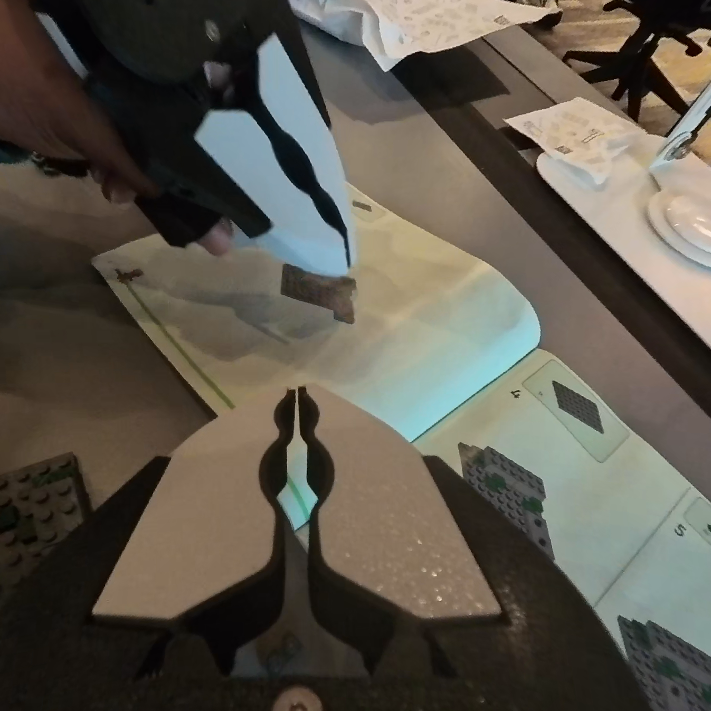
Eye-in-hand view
in the picture how much farther away the booklet seen at (x=438, y=315) is than the grey studded baseplate seen at (x=10, y=518) 9.0 centimeters behind.
Which is closer: the spot at pixel (x=172, y=653), the spot at pixel (x=108, y=419)? The spot at pixel (x=172, y=653) is nearer the lens.
distance camera the spot at pixel (x=43, y=372) Its depth is about 18.5 centimeters.
distance from camera to the spot at pixel (x=363, y=482)? 8.7 centimeters.
how far between the booklet seen at (x=438, y=315) and the grey studded baseplate seen at (x=10, y=518) Roughly 21.5 centimeters.
Tell me the distance from the viewpoint to the spot at pixel (x=621, y=549). The depth is 20.2 centimeters.
So how far away from us is the spot at pixel (x=372, y=258) in this picture? It's roughly 26.4 centimeters from the lens.
